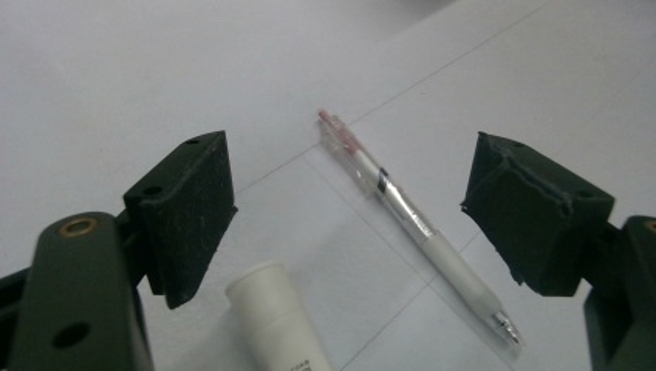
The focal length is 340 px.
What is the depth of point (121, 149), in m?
0.18
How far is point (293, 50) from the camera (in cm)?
23.3
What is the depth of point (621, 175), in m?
0.19
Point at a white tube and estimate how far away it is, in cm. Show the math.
Pixel: (276, 317)
Opposite edges: (246, 341), (305, 313)
Size in the image = √((305 − 246)² + (341 − 313)²) = 65 px
Physical size ≈ 2.2 cm
Distance from the camera = focal length × physical size ÷ size in the image = 340 × 2.2 ÷ 65 = 11.5 cm
